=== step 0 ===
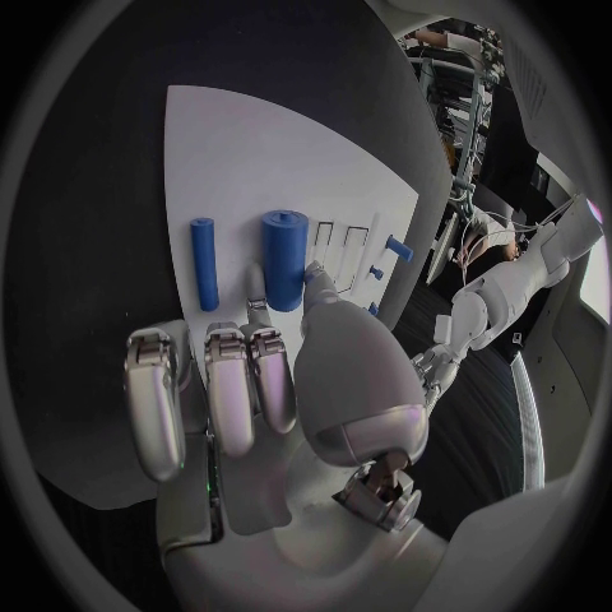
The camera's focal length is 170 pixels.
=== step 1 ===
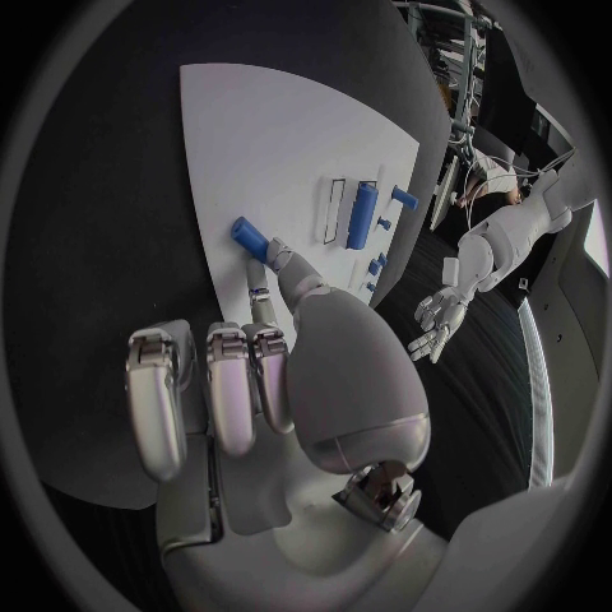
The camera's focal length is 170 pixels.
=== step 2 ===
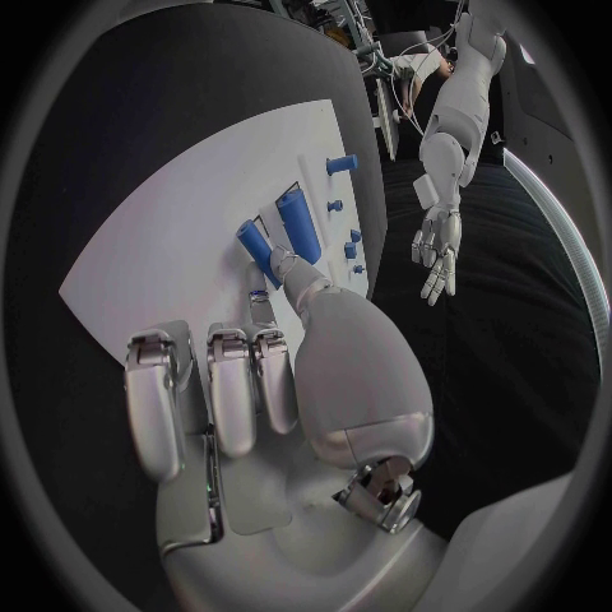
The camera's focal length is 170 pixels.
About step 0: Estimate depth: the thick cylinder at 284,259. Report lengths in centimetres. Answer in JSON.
{"estimate_cm": 11.6}
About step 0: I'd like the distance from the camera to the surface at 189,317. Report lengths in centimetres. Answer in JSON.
{"estimate_cm": 11.8}
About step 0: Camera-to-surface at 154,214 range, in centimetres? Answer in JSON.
{"estimate_cm": 7.4}
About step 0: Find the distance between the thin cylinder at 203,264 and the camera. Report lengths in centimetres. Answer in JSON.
{"estimate_cm": 9.4}
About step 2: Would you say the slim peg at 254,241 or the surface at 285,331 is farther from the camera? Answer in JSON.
{"estimate": "surface at 285,331"}
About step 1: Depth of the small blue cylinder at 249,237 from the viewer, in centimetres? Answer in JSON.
{"estimate_cm": 11.2}
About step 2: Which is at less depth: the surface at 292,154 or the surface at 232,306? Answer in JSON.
{"estimate": "surface at 232,306"}
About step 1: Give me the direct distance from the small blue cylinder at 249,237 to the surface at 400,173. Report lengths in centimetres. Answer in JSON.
{"estimate_cm": 28.6}
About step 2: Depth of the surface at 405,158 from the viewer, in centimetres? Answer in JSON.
{"estimate_cm": 184.5}
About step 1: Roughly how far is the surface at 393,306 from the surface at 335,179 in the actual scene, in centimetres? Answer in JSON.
{"estimate_cm": 112.9}
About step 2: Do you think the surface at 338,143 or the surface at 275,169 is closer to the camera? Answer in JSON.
{"estimate": "surface at 275,169"}
